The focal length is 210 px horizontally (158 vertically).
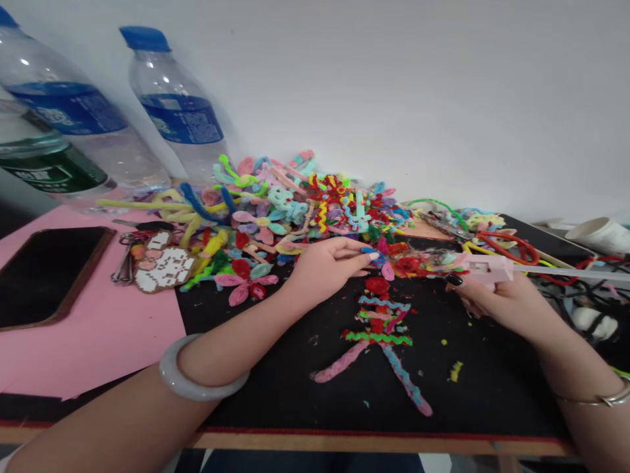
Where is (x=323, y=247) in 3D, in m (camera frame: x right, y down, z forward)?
(0.010, 0.016, 0.230)

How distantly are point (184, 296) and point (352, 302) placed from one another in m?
0.194

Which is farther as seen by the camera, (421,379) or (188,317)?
(188,317)

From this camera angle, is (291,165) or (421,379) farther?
(291,165)

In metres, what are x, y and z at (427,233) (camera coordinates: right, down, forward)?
(0.200, -0.008, 0.344)

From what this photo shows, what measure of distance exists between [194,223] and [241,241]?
0.062 m

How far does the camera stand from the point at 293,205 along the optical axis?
0.920ft

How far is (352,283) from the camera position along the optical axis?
269mm

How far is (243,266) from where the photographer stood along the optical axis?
0.855 ft

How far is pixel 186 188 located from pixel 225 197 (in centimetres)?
3.8

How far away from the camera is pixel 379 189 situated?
34.2 centimetres

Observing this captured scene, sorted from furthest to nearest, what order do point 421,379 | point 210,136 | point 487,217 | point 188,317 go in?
1. point 487,217
2. point 210,136
3. point 188,317
4. point 421,379

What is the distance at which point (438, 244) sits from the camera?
0.328m

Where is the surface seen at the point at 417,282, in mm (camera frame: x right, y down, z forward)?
(146, 86, 276)

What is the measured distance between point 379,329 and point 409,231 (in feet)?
0.691

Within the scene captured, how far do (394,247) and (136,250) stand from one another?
1.027 feet

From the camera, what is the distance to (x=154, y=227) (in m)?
0.326

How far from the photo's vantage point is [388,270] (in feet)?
0.806

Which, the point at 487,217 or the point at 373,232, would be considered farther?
the point at 487,217

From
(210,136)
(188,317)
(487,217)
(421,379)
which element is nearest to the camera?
(421,379)

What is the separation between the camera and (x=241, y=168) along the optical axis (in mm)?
329

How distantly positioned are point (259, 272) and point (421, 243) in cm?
25.6

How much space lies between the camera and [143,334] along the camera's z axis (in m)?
0.229
